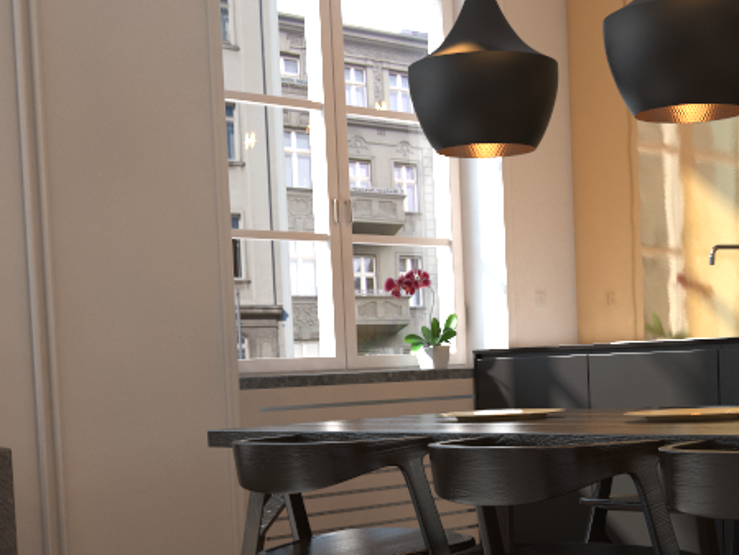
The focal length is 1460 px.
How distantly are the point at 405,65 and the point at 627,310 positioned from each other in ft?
188

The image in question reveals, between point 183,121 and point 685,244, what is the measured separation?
2211mm

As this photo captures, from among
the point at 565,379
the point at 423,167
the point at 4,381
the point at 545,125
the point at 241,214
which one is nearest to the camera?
the point at 545,125

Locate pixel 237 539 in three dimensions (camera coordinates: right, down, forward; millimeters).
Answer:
(-484, 961, 5346)

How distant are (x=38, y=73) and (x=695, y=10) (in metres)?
2.45

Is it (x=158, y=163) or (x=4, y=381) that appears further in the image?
(x=158, y=163)

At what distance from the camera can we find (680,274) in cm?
622

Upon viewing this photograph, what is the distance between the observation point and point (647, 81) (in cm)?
340

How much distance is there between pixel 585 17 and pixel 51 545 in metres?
3.40

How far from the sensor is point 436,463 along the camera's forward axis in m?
2.95

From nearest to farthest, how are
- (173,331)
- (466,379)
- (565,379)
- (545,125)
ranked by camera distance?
(545,125) → (173,331) → (565,379) → (466,379)

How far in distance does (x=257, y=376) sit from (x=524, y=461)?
10.2 feet

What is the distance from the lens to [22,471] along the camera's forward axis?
4.85 m

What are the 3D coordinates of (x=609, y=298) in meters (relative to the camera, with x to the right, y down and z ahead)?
(1.08, 0.09, 6.52)

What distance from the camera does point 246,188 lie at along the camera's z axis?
177 feet

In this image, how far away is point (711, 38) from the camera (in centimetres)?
332

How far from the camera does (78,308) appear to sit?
503cm

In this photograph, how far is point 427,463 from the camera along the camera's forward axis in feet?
19.7

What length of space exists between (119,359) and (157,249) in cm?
42

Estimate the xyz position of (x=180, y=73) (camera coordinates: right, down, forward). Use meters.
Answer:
(-0.66, -0.71, 5.37)

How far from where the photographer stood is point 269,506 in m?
3.93

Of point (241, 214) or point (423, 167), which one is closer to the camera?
point (241, 214)

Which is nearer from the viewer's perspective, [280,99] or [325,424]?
[325,424]
